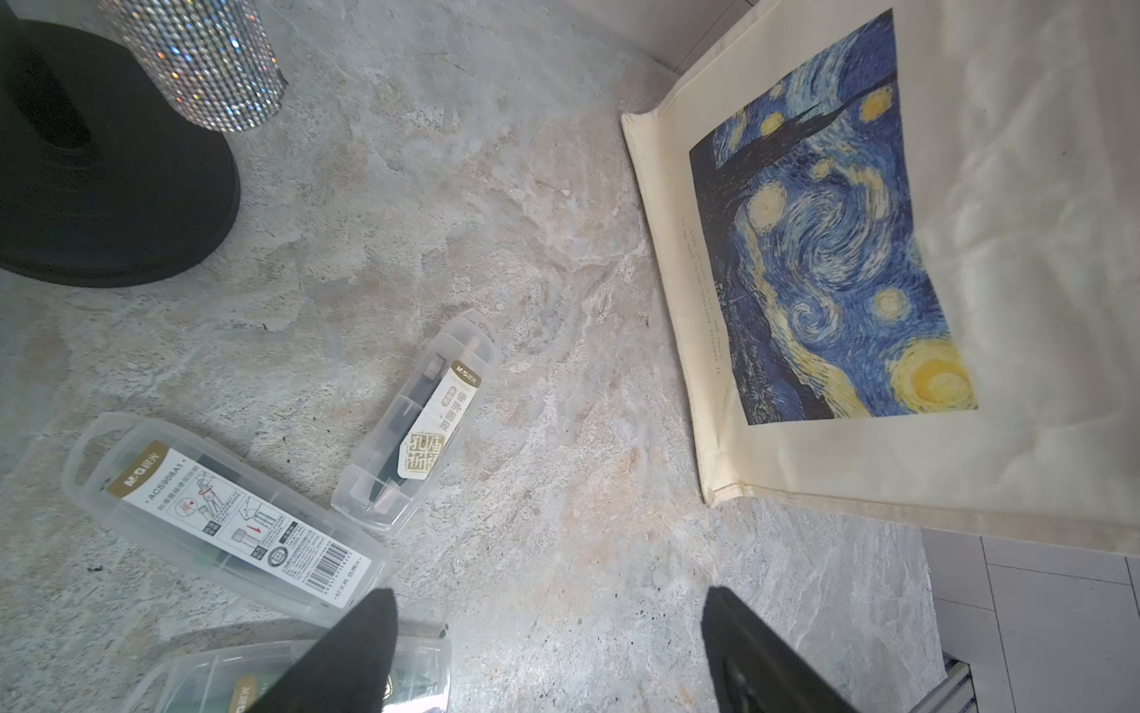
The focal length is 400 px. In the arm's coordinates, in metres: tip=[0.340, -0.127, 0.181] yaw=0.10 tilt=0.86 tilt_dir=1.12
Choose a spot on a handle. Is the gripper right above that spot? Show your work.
Handle: pixel (113, 422)
Spot straight below the gripper: (407, 527)
Offset right in the picture ≈ -0.131 m
Offset up in the picture ≈ 0.050 m
Picture right, in the arm's axes = (cos(yaw), sin(yaw)) = (cos(0.10), sin(0.10)) = (0.995, 0.100)
Picture up, in the arm's axes = (-sin(yaw), cos(yaw)) = (-0.100, 0.995)
Move = offset right · picture right + offset up · picture up = -0.131 · (0.995, 0.100) + 0.050 · (-0.100, 0.995) = (-0.135, 0.037) m
New position = tip + move = (0.340, -0.127) + (-0.135, 0.037) = (0.205, -0.090) m
Distance to move = √((-0.135)² + 0.037²) = 0.140 m
Lined up (within 0.02 m)? 0.140 ≥ 0.02, so no
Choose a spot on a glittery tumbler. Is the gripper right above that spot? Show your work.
Glittery tumbler: pixel (199, 46)
Spot straight below the gripper: (407, 527)
Offset right in the picture ≈ -0.094 m
Offset up in the picture ≈ 0.144 m
Picture right, in the arm's axes = (cos(yaw), sin(yaw)) = (cos(0.10), sin(0.10)) = (0.995, 0.100)
Picture up, in the arm's axes = (-sin(yaw), cos(yaw)) = (-0.100, 0.995)
Move = offset right · picture right + offset up · picture up = -0.094 · (0.995, 0.100) + 0.144 · (-0.100, 0.995) = (-0.108, 0.134) m
New position = tip + move = (0.340, -0.127) + (-0.108, 0.134) = (0.232, 0.007) m
Distance to move = √((-0.108)² + 0.134²) = 0.172 m
Lined up (within 0.02 m)? 0.172 ≥ 0.02, so no
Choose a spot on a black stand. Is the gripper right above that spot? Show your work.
Black stand: pixel (120, 189)
Spot straight below the gripper: (407, 527)
Offset right in the picture ≈ -0.141 m
Offset up in the picture ≈ 0.149 m
Picture right, in the arm's axes = (cos(yaw), sin(yaw)) = (cos(0.10), sin(0.10)) = (0.995, 0.100)
Picture up, in the arm's axes = (-sin(yaw), cos(yaw)) = (-0.100, 0.995)
Move = offset right · picture right + offset up · picture up = -0.141 · (0.995, 0.100) + 0.149 · (-0.100, 0.995) = (-0.155, 0.134) m
New position = tip + move = (0.340, -0.127) + (-0.155, 0.134) = (0.185, 0.007) m
Distance to move = √((-0.155)² + 0.134²) = 0.205 m
Lined up (within 0.02 m)? 0.205 ≥ 0.02, so no
